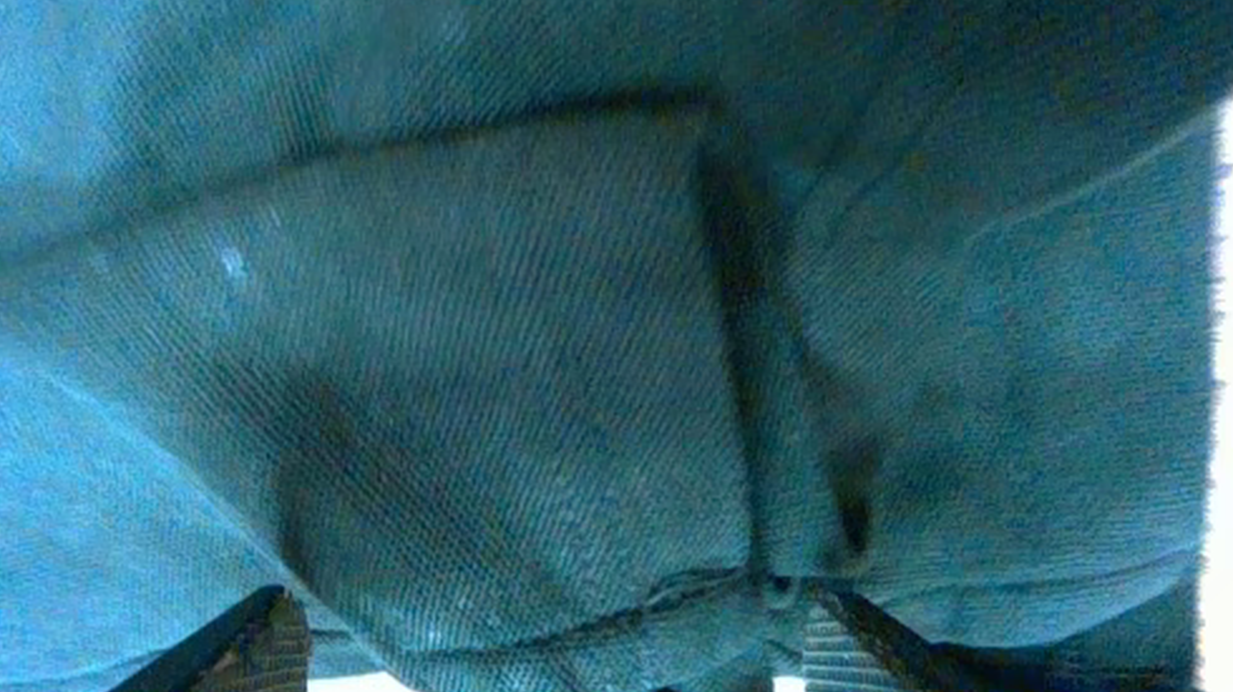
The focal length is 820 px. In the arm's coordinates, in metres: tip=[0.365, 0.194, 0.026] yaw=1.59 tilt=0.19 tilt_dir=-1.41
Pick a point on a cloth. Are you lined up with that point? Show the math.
Cloth: pixel (529, 265)
Going straight down, the gripper lands at: (552, 633)
Gap right in the image ~ -0.003 m
Gap up in the image ~ 0.043 m
Image right, in the arm's axes = (cos(yaw), sin(yaw)) = (cos(1.59), sin(1.59)) = (-0.019, 1.000)
Image up, in the arm's axes = (-sin(yaw), cos(yaw)) = (-1.000, -0.019)
Move = gap right * image right + gap up * image up = -0.003 * (-0.019, 1.000) + 0.043 * (-1.000, -0.019) = (-0.043, -0.004) m
New position = tip + move = (0.365, 0.194) + (-0.043, -0.004) = (0.322, 0.190) m
Length of the move = sqrt((-0.043)**2 + (-0.004)**2) = 0.043 m
Lined up (within 0.02 m)? 0.043 >= 0.02, so no
